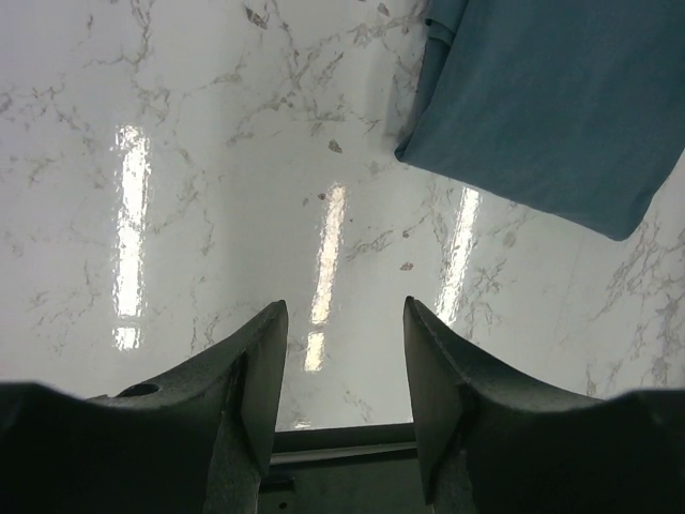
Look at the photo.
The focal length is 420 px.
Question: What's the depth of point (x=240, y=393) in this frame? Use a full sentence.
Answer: Relative to the camera, point (x=240, y=393) sits at a depth of 8.4cm.

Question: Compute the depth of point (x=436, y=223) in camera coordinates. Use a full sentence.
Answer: Point (x=436, y=223) sits 31.7cm from the camera.

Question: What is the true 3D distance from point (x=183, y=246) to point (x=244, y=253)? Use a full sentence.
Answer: The real-world distance between point (x=183, y=246) and point (x=244, y=253) is approximately 3.8cm.

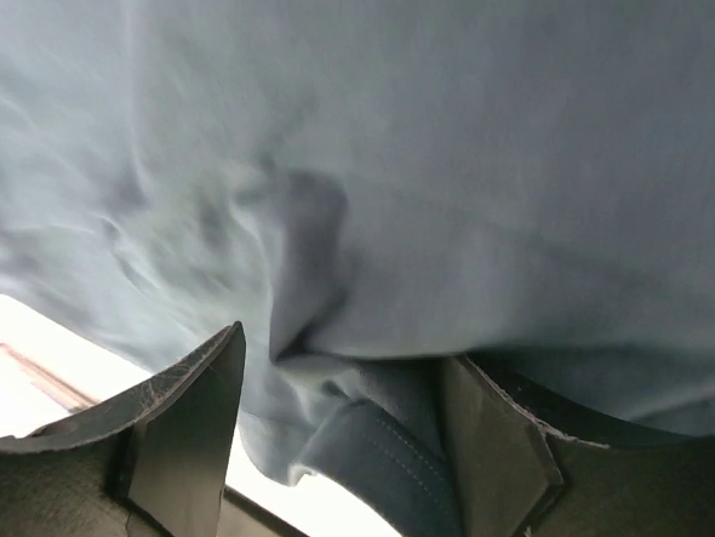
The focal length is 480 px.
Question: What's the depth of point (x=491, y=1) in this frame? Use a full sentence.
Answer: Relative to the camera, point (x=491, y=1) sits at a depth of 8.9cm.

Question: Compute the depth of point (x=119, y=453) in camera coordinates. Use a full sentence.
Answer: Point (x=119, y=453) sits 6.5cm from the camera.

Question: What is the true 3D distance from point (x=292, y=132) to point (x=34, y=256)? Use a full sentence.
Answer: The real-world distance between point (x=292, y=132) and point (x=34, y=256) is approximately 24.7cm.

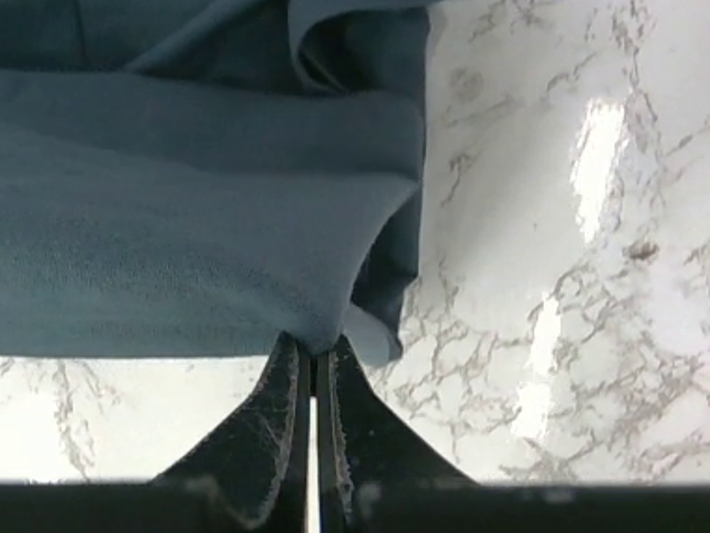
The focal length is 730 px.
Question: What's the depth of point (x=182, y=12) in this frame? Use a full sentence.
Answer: Relative to the camera, point (x=182, y=12) sits at a depth of 28.3cm.

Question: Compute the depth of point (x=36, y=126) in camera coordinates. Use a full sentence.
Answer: Point (x=36, y=126) sits 26.0cm from the camera.

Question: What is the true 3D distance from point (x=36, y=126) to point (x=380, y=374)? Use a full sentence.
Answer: The real-world distance between point (x=36, y=126) and point (x=380, y=374) is approximately 18.1cm.

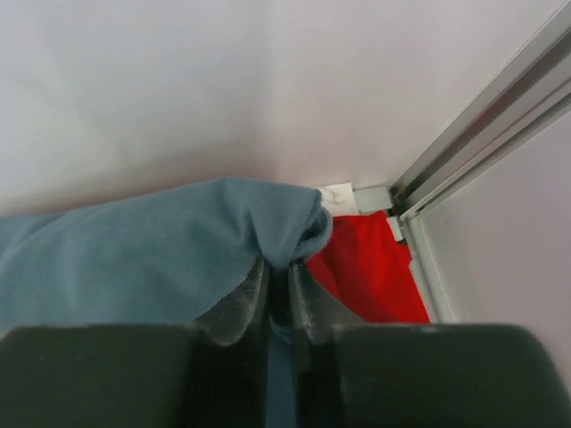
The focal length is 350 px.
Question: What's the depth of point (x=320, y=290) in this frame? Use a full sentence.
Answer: Relative to the camera, point (x=320, y=290) sits at a depth of 10.4cm.

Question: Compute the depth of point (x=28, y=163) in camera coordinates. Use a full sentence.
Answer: Point (x=28, y=163) sits 17.4cm from the camera.

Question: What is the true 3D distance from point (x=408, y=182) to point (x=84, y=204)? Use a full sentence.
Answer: The real-world distance between point (x=408, y=182) and point (x=84, y=204) is approximately 24.8cm.

